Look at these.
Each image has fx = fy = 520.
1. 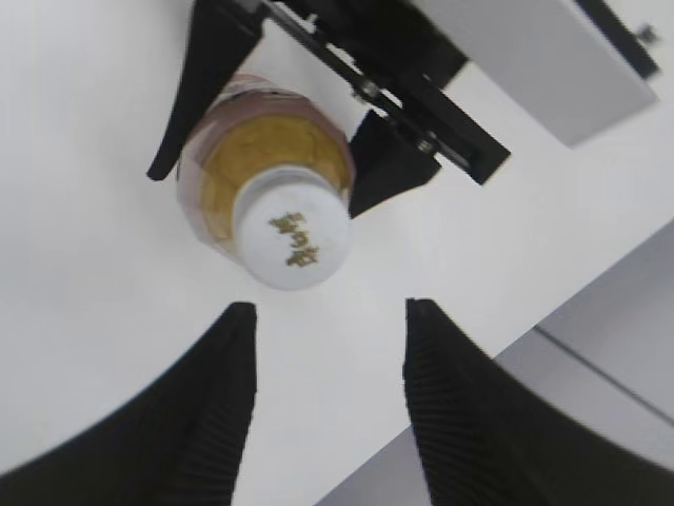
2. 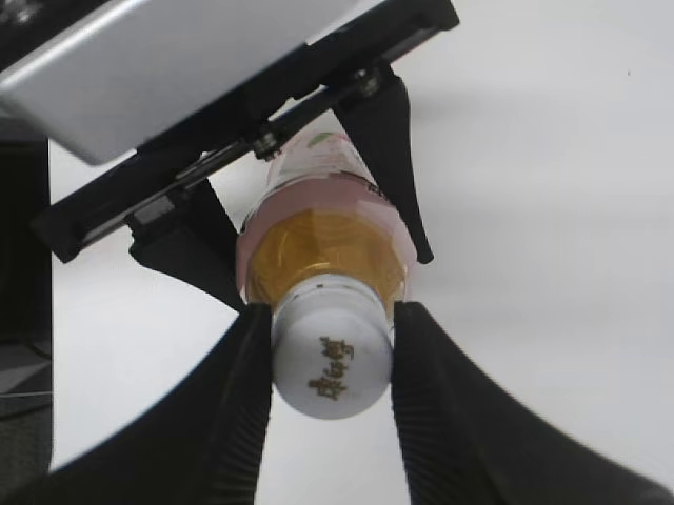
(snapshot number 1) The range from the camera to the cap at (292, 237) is 0.146 meters.
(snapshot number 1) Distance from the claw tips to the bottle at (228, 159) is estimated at 0.089 meters.
